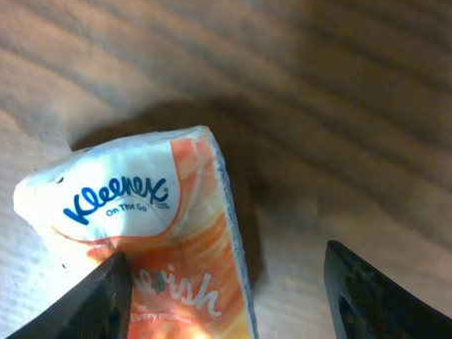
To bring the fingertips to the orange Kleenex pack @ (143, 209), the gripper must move 2.0cm left, 2.2cm up and 0.2cm forward.
